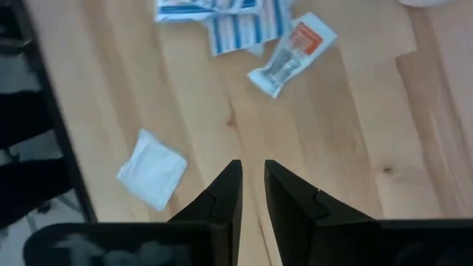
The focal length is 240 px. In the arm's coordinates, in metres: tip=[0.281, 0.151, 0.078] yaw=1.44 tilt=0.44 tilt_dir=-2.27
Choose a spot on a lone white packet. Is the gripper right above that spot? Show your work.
Lone white packet: pixel (152, 168)
Spot straight below the gripper: (288, 142)
Gap right in the picture ≈ -0.124 m
Gap up in the picture ≈ -0.031 m
Picture right, in the arm's axes = (cos(yaw), sin(yaw)) = (cos(1.44), sin(1.44)) = (0.130, 0.991)
Picture up, in the arm's axes = (-sin(yaw), cos(yaw)) = (-0.991, 0.130)
Move = gap right × picture right + gap up × picture up = -0.124 × (0.130, 0.991) + (-0.031) × (-0.991, 0.130) = (0.015, -0.127) m
Goal = tip + move = (0.281, 0.151) + (0.015, -0.127) = (0.296, 0.024) m
Distance to move = √(0.015² + (-0.127)²) = 0.128 m
Lined up (within 0.02 m)? 0.128 ≥ 0.02, so no
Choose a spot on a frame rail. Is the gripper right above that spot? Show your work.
Frame rail: pixel (61, 131)
Spot straight below the gripper: (288, 142)
Gap right in the picture ≈ -0.241 m
Gap up in the picture ≈ -0.001 m
Picture right, in the arm's axes = (cos(yaw), sin(yaw)) = (cos(1.44), sin(1.44)) = (0.130, 0.991)
Picture up, in the arm's axes = (-sin(yaw), cos(yaw)) = (-0.991, 0.130)
Move = gap right × picture right + gap up × picture up = -0.241 × (0.130, 0.991) + (-0.001) × (-0.991, 0.130) = (-0.030, -0.239) m
Goal = tip + move = (0.281, 0.151) + (-0.030, -0.239) = (0.251, -0.088) m
Distance to move = √((-0.030)² + (-0.239)²) = 0.241 m
Lined up (within 0.02 m)? 0.241 ≥ 0.02, so no
